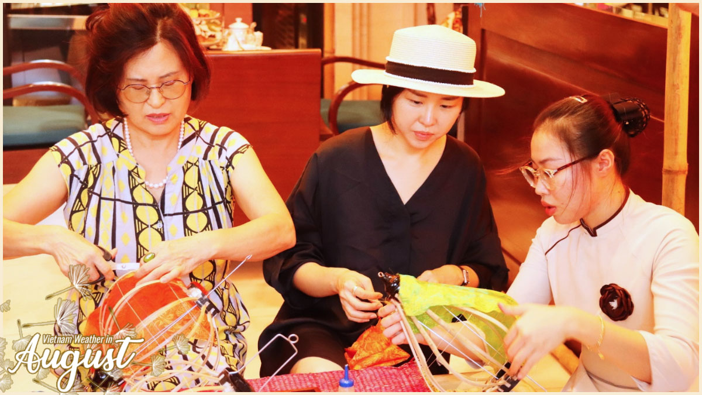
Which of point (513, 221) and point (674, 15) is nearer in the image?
point (674, 15)

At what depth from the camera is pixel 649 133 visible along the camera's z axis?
2361 mm

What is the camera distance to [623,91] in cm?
252

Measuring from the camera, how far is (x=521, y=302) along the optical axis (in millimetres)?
1822

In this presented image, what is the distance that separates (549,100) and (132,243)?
182 cm

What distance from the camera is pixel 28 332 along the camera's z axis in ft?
9.71

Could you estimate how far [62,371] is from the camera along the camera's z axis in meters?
1.42

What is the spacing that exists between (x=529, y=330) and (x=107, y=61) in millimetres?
1153

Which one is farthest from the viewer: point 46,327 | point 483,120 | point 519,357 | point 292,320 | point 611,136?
point 483,120

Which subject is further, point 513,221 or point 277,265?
point 513,221

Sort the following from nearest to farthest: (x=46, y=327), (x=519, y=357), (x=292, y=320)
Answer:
(x=519, y=357)
(x=292, y=320)
(x=46, y=327)

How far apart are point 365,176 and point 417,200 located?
0.16 meters

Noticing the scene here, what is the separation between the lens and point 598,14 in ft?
8.73

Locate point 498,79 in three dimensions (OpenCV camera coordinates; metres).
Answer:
(0.70, -0.55, 3.55)

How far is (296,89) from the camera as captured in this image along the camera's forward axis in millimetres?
3865

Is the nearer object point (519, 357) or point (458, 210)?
point (519, 357)

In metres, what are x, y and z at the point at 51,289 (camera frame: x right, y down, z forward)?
(-1.47, 0.45, 3.69)

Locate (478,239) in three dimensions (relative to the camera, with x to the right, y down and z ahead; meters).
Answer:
(0.37, 0.12, 2.16)

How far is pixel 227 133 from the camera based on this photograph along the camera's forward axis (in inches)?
79.7

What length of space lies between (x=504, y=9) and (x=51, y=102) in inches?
164

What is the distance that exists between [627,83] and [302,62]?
5.89 ft

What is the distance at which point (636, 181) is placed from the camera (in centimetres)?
251

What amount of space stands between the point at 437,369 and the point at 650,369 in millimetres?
727
